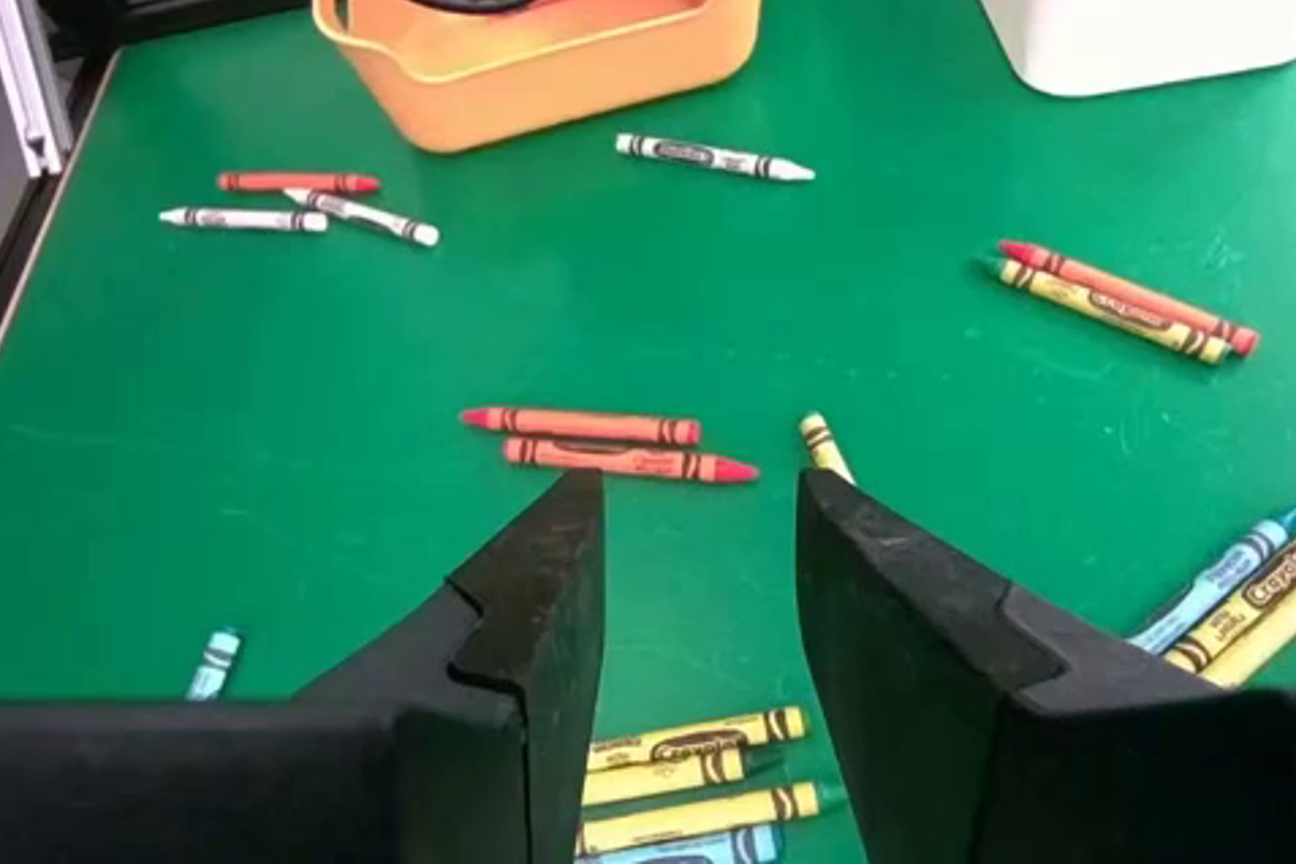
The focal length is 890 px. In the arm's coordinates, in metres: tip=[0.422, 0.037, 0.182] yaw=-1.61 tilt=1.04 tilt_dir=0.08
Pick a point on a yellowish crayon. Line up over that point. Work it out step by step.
Yellowish crayon: pixel (781, 805)
Spot straight below the gripper: (795, 810)
Offset right in the picture ~ -0.003 m
Offset up in the picture ~ 0.002 m
Picture right, in the arm's axes = (cos(yaw), sin(yaw)) = (cos(-1.61), sin(-1.61)) = (-0.039, -0.999)
Picture up, in the arm's axes = (-sin(yaw), cos(yaw)) = (0.999, -0.039)
Move = offset right * picture right + offset up * picture up = -0.003 * (-0.039, -0.999) + 0.002 * (0.999, -0.039) = (0.002, 0.003) m
Goal = tip + move = (0.422, 0.037) + (0.002, 0.003) = (0.424, 0.040) m
Length of the move = sqrt(0.002**2 + 0.003**2) = 0.004 m
Lined up before moving (within 0.02 m)? 0.004 < 0.02, so yes
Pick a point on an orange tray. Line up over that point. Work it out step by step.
Orange tray: pixel (642, 31)
Spot straight below the gripper: (795, 810)
Offset right in the picture ~ -0.031 m
Offset up in the picture ~ 0.299 m
Picture right, in the arm's axes = (cos(yaw), sin(yaw)) = (cos(-1.61), sin(-1.61)) = (-0.039, -0.999)
Picture up, in the arm's axes = (-sin(yaw), cos(yaw)) = (0.999, -0.039)
Move = offset right * picture right + offset up * picture up = -0.031 * (-0.039, -0.999) + 0.299 * (0.999, -0.039) = (0.300, 0.019) m
Goal = tip + move = (0.422, 0.037) + (0.300, 0.019) = (0.722, 0.056) m
Length of the move = sqrt(0.300**2 + 0.019**2) = 0.301 m
Lined up before moving (within 0.02 m)? 0.301 >= 0.02, so no
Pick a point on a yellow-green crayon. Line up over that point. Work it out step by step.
Yellow-green crayon: pixel (1123, 316)
Spot straight below the gripper: (795, 810)
Offset right in the picture ~ 0.133 m
Offset up in the picture ~ 0.154 m
Picture right, in the arm's axes = (cos(yaw), sin(yaw)) = (cos(-1.61), sin(-1.61)) = (-0.039, -0.999)
Picture up, in the arm's axes = (-sin(yaw), cos(yaw)) = (0.999, -0.039)
Move = offset right * picture right + offset up * picture up = 0.133 * (-0.039, -0.999) + 0.154 * (0.999, -0.039) = (0.149, -0.139) m
Goal = tip + move = (0.422, 0.037) + (0.149, -0.139) = (0.571, -0.102) m
Length of the move = sqrt(0.149**2 + (-0.139)**2) = 0.204 m
Lined up before moving (within 0.02 m)? 0.204 >= 0.02, so no
